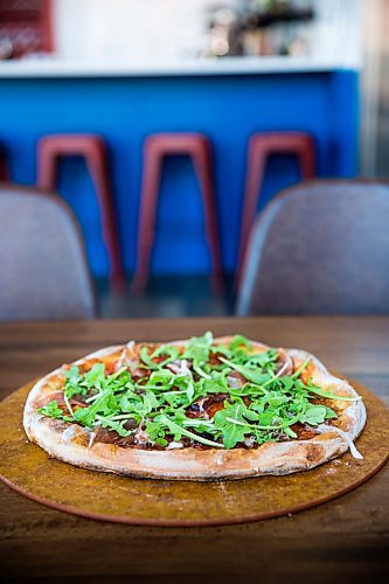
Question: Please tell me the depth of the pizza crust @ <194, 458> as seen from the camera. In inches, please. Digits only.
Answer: 38.6

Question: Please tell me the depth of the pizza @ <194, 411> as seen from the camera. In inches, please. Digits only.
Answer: 42.7

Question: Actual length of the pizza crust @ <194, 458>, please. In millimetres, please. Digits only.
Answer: 281

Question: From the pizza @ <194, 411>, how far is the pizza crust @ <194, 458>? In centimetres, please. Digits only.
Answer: 10.7

